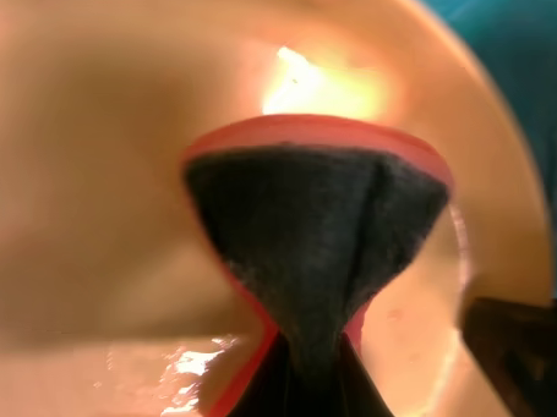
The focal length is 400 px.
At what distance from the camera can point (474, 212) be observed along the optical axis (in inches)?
4.19

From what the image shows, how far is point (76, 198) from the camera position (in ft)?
0.303

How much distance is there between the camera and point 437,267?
11.2 centimetres

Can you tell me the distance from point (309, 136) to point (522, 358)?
79 mm

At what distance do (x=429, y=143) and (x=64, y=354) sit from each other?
10.5 cm

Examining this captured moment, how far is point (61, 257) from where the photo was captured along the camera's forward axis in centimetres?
9.5

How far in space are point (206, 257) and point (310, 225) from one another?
37 mm

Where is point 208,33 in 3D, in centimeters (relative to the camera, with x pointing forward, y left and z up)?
(8.6, 1.5, 3.7)

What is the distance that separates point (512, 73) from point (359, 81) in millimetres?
45

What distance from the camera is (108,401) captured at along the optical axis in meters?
0.106

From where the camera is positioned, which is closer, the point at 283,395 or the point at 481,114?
the point at 283,395

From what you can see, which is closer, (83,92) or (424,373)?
(83,92)

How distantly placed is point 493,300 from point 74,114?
11.6 cm

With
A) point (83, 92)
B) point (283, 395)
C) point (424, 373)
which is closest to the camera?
point (283, 395)

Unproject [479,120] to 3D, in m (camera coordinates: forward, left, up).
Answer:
(0.097, -0.051, 0.022)

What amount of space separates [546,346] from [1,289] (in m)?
0.125

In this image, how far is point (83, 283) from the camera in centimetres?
9.8

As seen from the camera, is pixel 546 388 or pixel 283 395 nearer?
pixel 283 395

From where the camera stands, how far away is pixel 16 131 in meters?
0.086

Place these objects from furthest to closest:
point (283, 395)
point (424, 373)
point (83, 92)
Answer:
point (424, 373)
point (83, 92)
point (283, 395)

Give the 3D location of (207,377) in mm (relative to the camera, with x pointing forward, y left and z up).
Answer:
(109, 19, -46)

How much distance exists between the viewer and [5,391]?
100mm

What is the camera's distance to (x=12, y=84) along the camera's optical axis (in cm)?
8.4
